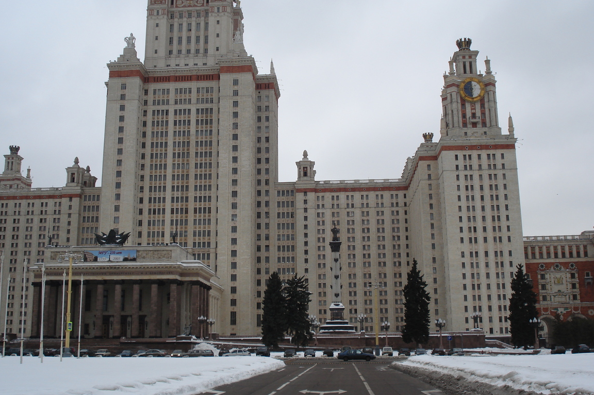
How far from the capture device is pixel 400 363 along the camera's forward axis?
161 feet

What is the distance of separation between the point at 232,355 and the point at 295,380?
37.9 metres

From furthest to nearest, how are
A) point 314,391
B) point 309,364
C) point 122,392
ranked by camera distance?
point 309,364 > point 314,391 > point 122,392

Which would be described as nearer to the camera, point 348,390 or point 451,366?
point 348,390

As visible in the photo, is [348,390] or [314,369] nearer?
[348,390]

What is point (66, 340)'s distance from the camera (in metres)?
65.5

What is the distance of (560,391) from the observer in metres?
17.8

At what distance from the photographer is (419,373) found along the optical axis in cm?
3548

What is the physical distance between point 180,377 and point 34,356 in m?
45.1

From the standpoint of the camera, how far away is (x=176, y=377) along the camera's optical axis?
27683 millimetres

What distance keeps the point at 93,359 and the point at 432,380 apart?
35.4 metres

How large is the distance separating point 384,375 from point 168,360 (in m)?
22.6

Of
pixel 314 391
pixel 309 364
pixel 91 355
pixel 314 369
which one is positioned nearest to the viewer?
pixel 314 391

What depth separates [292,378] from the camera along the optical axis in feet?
111

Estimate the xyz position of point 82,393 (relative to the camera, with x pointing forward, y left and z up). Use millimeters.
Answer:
(19779, 7329, -6704)

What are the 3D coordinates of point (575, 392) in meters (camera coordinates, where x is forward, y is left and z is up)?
(17.18, -8.26, -5.78)

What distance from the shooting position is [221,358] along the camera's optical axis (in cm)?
5743

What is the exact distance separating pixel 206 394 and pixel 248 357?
36.6 metres

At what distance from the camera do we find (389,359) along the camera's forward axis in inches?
2571

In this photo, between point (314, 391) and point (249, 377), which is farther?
point (249, 377)

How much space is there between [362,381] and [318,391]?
5.71 m

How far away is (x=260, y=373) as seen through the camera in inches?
1545

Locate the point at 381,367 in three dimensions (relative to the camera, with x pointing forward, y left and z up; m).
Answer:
(45.33, -6.60, -13.37)
